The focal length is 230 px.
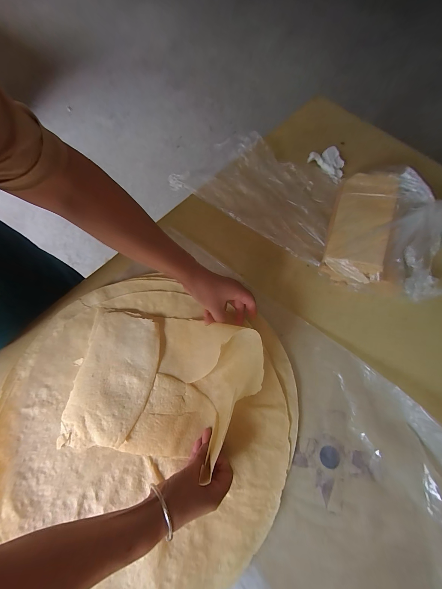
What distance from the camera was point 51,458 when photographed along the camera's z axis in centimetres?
40.9

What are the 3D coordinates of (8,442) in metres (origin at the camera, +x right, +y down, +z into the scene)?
(-0.385, 0.268, 0.409)

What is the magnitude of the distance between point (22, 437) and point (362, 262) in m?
0.72

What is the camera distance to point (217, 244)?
57.5 centimetres

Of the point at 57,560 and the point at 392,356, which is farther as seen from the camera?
the point at 392,356

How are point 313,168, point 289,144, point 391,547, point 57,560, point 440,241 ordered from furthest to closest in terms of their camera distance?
point 289,144
point 313,168
point 440,241
point 391,547
point 57,560

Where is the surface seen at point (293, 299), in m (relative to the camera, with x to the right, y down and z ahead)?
(0.173, 0.012, 0.536)

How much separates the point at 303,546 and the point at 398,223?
601 millimetres

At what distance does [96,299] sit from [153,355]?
0.596 feet

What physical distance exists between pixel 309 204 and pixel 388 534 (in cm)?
67.2

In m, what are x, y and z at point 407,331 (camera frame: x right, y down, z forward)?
(0.398, 0.079, 0.483)

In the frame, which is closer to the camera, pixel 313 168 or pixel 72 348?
pixel 72 348

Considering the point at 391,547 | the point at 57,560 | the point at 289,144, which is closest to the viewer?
the point at 57,560

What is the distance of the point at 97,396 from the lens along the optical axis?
423 millimetres

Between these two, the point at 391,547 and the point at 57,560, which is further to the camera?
the point at 391,547

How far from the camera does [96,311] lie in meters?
0.49

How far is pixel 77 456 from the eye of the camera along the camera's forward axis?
1.337 ft

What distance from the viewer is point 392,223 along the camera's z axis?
44.6cm

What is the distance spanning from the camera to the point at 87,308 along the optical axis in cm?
48.8

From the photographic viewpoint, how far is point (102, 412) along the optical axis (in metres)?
0.41

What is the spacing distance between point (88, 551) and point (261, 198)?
2.215 ft

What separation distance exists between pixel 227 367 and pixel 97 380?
0.25m

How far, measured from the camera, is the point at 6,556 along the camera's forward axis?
226 millimetres
